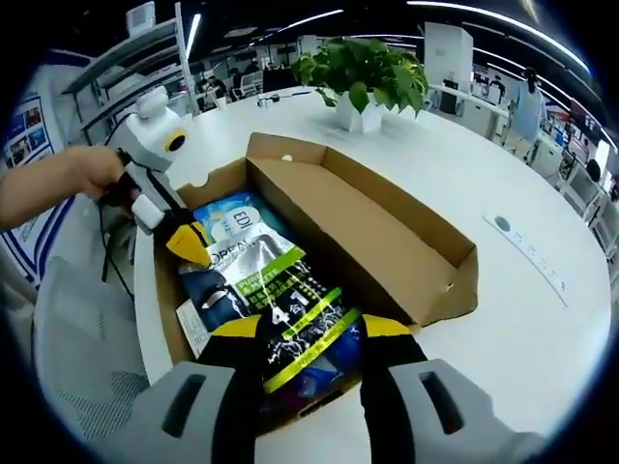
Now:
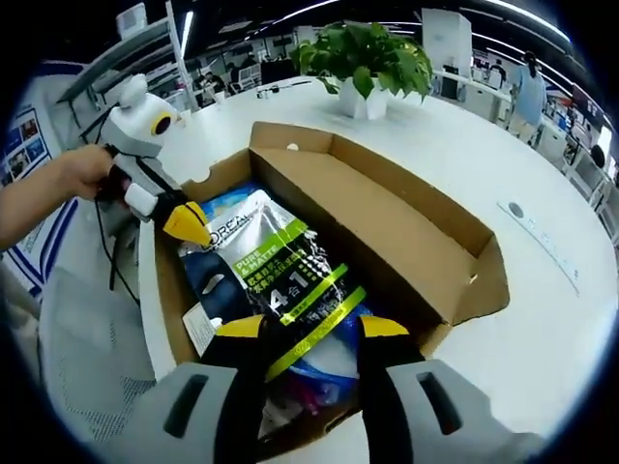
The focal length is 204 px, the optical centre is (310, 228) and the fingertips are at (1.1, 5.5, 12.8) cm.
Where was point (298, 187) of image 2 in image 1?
[289, 197]
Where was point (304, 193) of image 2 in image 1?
[294, 204]
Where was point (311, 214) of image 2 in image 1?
[299, 223]
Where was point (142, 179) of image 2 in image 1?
[151, 192]
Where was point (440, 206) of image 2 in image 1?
[424, 219]
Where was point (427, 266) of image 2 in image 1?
[404, 273]
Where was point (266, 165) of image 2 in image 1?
[261, 175]
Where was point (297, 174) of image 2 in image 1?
[289, 185]
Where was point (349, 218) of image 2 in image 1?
[333, 227]
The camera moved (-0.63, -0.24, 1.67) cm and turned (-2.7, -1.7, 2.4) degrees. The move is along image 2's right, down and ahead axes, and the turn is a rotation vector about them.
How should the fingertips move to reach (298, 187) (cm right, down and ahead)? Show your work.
Same point in image 1: (289, 197)
Lens distortion: small
Without the rotation = (289, 197) rotated by (2.7, 1.7, -2.4) degrees = (293, 188)
Shift in x = 293 - 298 = -5 px, too small to triangulate
Estimated depth ≈ 18.3 cm
Right of the camera = (x - centre x) × depth / focal length = (298 - 310) × 18.3 / 204 = -1.1 cm
Down from the camera = (y - centre y) × depth / focal length = (187 - 228) × 18.3 / 204 = -3.7 cm
Offset = (right, down, depth) - fingertips = (-1.1, -3.7, 18.3) - (1.1, 5.5, 12.8) = (-2.2, -9.2, 5.5) cm
If I closed now, would that point be between the fingertips? no
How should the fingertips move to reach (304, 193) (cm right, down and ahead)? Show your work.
Same point in image 1: (294, 204)
Lens distortion: small
Without the rotation = (294, 204) rotated by (2.7, 1.7, -2.4) degrees = (299, 195)
Shift in x = 299 - 304 = -5 px, too small to triangulate
Estimated depth ≈ 17.7 cm
Right of the camera = (x - centre x) × depth / focal length = (304 - 310) × 17.7 / 204 = -0.5 cm
Down from the camera = (y - centre y) × depth / focal length = (193 - 228) × 17.7 / 204 = -3.0 cm
Offset = (right, down, depth) - fingertips = (-0.5, -3.0, 17.7) - (1.1, 5.5, 12.8) = (-1.6, -8.5, 4.9) cm
If I closed now, would that point be between the fingertips? no
